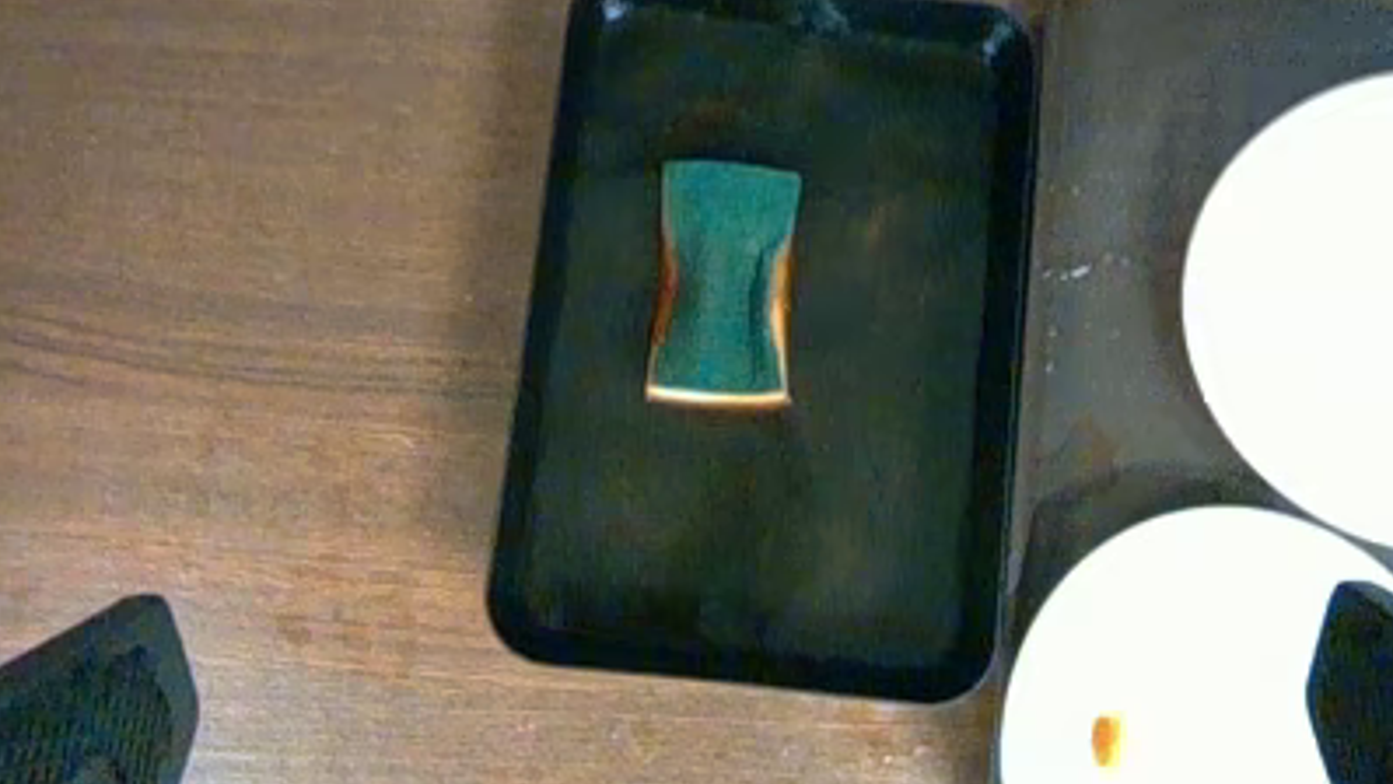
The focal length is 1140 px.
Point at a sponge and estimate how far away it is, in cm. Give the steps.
Location: (729, 201)
Edge pixels: (714, 407), (730, 163)
Apparent span = √((730 − 714)² + (407 − 163)²) = 245 px
True span ≈ 9.7 cm
Depth = focal length × true span ÷ apparent span = 1140 × 9.7 ÷ 245 = 45.1 cm
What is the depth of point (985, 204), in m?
0.482
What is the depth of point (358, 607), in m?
0.443
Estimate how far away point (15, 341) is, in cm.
45.6
